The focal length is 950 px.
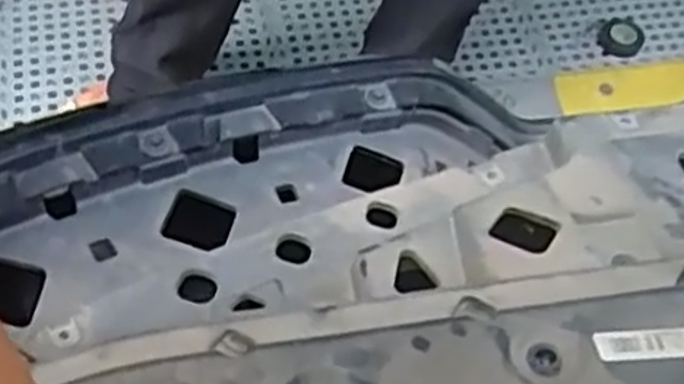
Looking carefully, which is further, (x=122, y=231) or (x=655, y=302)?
(x=122, y=231)

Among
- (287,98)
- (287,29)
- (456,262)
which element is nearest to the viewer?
(456,262)

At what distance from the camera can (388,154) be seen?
660 mm

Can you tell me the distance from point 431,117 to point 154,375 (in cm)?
33.8

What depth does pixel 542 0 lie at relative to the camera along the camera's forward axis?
1439mm

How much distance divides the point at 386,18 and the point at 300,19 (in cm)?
16.3

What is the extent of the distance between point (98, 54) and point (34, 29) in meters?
0.112

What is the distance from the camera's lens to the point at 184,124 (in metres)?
0.598

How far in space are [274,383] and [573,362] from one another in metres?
0.133

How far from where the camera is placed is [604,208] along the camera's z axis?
559mm

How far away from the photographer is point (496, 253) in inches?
19.81

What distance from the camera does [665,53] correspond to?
4.653ft

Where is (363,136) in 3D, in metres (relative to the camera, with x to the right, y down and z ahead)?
(0.014, -0.038, 0.655)

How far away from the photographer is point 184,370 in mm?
408

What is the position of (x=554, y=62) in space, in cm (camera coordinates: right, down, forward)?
(31.1, -19.1, 140.1)

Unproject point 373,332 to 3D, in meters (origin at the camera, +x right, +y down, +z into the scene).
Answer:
(0.014, 0.064, 0.433)

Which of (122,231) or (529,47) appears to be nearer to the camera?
(122,231)

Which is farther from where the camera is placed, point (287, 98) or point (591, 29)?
point (591, 29)

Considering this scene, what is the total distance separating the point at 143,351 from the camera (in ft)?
1.397

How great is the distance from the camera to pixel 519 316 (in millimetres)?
438

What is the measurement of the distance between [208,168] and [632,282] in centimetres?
27.3

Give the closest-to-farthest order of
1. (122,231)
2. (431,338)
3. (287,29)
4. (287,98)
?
1. (431,338)
2. (122,231)
3. (287,98)
4. (287,29)

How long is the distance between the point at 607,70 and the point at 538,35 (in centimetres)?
11.5
